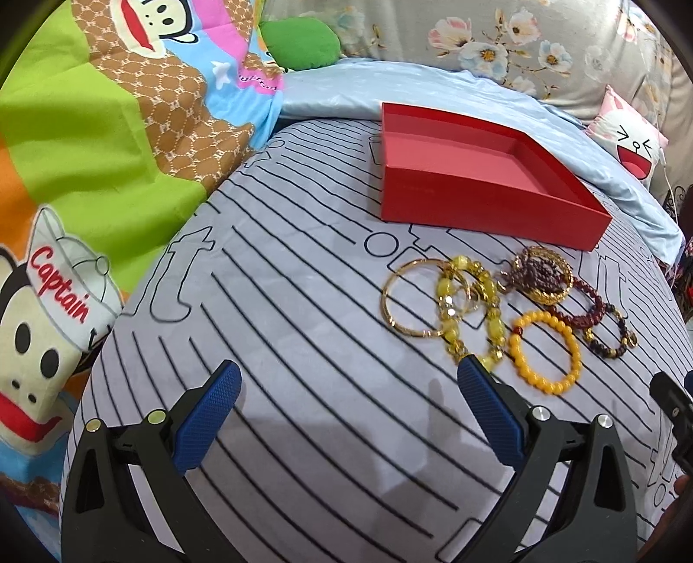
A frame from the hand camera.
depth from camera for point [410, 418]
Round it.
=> 12 centimeters.
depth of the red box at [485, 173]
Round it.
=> It's 28 centimeters away.
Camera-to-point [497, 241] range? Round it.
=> It's roughly 20 centimeters from the lens.
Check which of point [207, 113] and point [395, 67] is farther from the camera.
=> The farther one is point [395, 67].
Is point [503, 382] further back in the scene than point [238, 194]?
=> no
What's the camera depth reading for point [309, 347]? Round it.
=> 14 centimeters from the camera.
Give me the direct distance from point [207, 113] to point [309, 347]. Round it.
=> They're about 37 centimeters apart.
